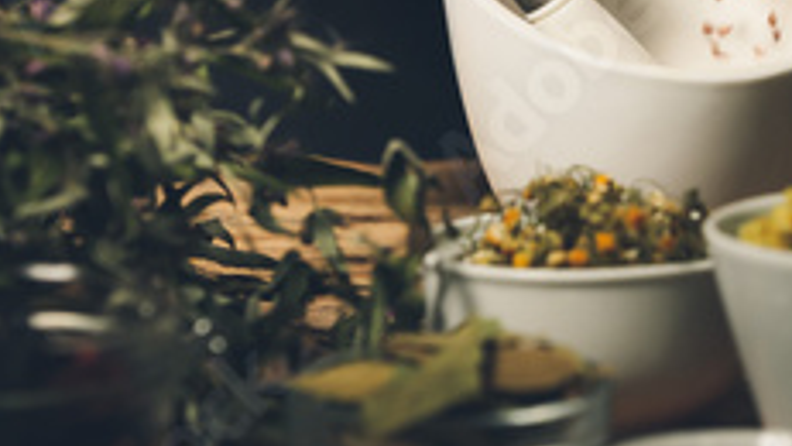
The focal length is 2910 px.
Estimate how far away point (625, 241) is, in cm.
70.9
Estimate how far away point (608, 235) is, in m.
0.704
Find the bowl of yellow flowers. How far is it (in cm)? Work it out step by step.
Pixel: (598, 286)
Edges: (461, 221), (735, 358)
Span in pixels = √((735 − 461)² + (358 − 221)²) = 306 px
True span ≈ 7.4 cm
Depth = focal length × true span ÷ span in pixels = 2910 × 7.4 ÷ 306 = 70.4 cm
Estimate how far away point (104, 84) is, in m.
0.677
